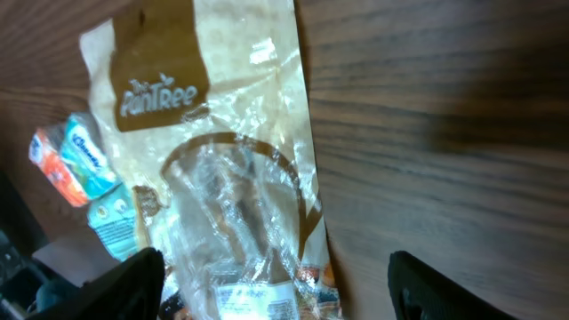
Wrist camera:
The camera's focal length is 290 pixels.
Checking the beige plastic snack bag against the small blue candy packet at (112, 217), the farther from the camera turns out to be the small blue candy packet.
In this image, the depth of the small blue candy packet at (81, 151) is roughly 8.2 inches.
